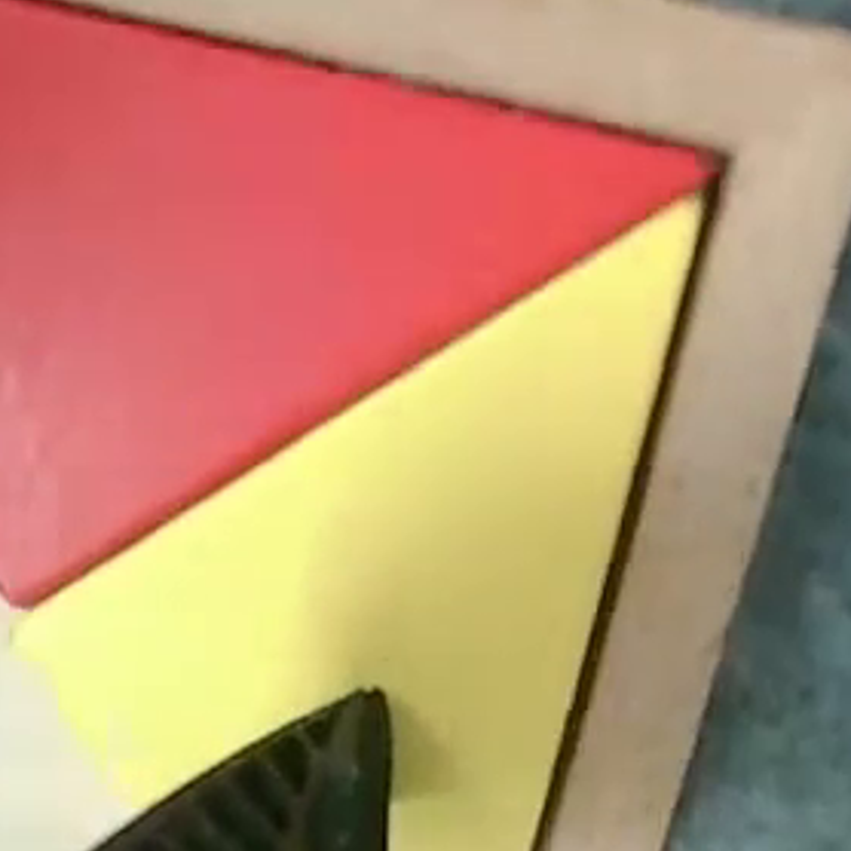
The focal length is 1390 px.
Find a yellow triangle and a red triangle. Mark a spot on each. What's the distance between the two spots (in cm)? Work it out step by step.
Yellow triangle: pixel (420, 552), depth ≈ 12.6 cm
Red triangle: pixel (93, 255), depth ≈ 11.9 cm
Difference in the image plane ≈ 3.8 cm
Depth difference = 12.6 - 11.9 = 0.7 cm
Distance = √(difference in the image plane² + depth difference²) = √(3.8² + 0.7²) = 3.9 cm
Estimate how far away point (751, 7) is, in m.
0.112
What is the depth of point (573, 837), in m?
0.133
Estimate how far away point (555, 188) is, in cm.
11.3
